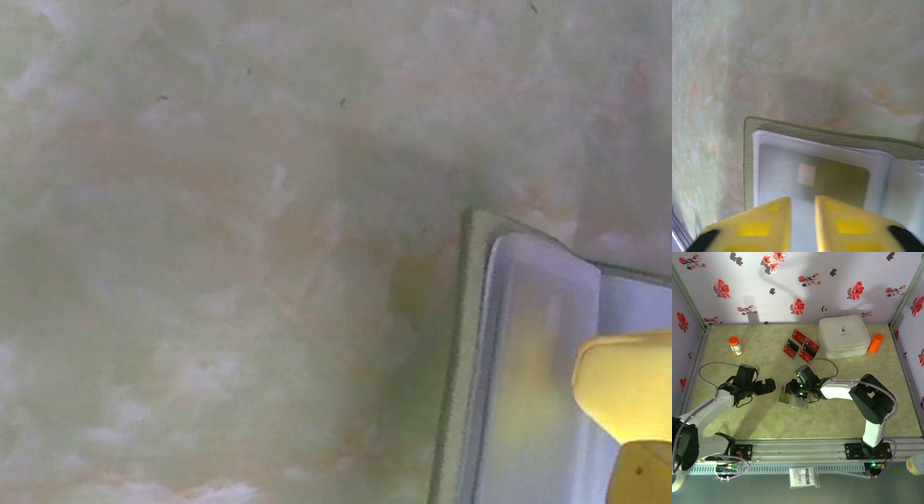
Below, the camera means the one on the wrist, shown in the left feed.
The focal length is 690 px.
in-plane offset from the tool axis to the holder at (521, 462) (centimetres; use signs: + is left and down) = -6.0, 5.7
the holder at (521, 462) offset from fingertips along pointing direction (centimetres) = 4.5
